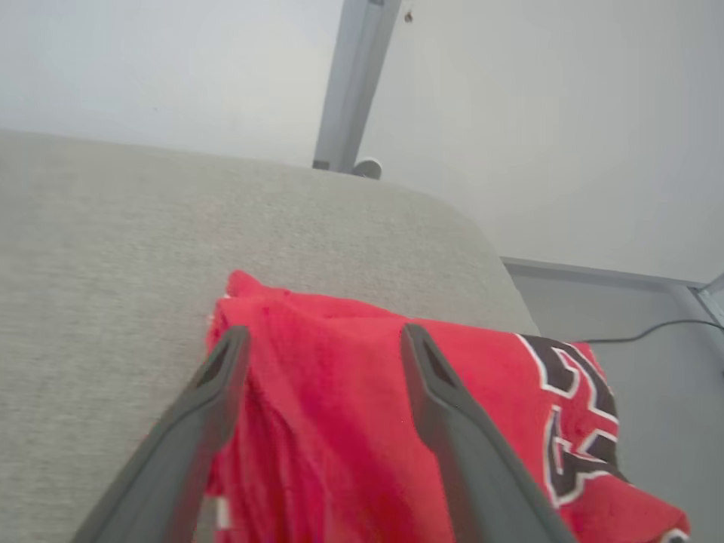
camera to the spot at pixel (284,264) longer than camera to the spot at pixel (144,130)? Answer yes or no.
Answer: No.
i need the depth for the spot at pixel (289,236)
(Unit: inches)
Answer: 11.0 inches or so.
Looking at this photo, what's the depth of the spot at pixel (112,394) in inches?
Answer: Approximately 6.4 inches.
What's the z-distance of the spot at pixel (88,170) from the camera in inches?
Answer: Looks like 10.2 inches.
